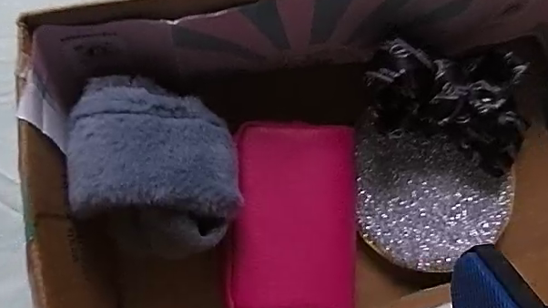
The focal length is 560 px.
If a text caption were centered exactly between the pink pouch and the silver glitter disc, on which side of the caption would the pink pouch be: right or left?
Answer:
Left
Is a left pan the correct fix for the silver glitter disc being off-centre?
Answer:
No
